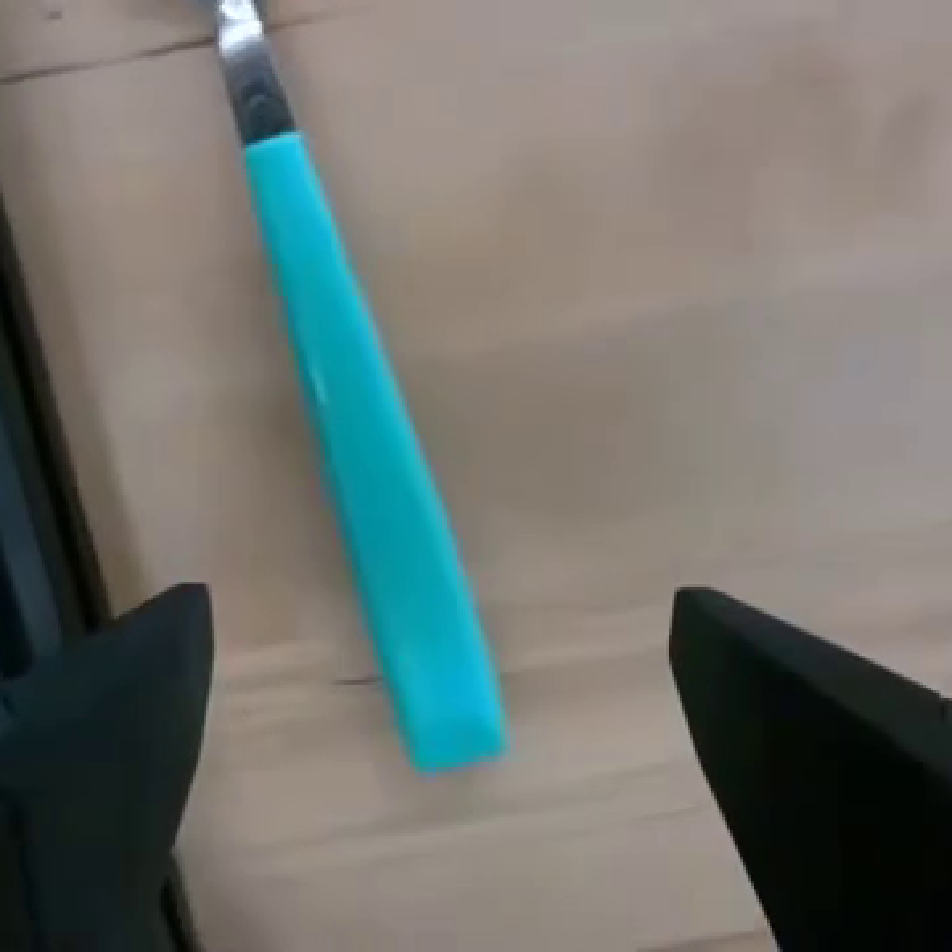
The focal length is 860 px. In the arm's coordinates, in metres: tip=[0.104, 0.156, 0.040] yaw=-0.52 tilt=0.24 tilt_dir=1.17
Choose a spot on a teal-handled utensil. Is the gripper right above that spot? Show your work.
Teal-handled utensil: pixel (368, 516)
Where the gripper would land: (444, 570)
Error right in the picture ≈ -0.013 m
Error up in the picture ≈ 0.009 m
Picture right, in the arm's axes = (cos(yaw), sin(yaw)) = (cos(-0.52), sin(-0.52)) = (0.868, -0.497)
Picture up, in the arm's axes = (-sin(yaw), cos(yaw)) = (0.497, 0.868)
Move = error right * picture right + error up * picture up = -0.013 * (0.868, -0.497) + 0.009 * (0.497, 0.868) = (-0.007, 0.014) m
Goal = tip + move = (0.104, 0.156) + (-0.007, 0.014) = (0.097, 0.170) m
Distance to move = sqrt((-0.007)^2 + 0.014^2) = 0.016 m
Lined up (within 0.02 m)? 0.016 < 0.02, so yes
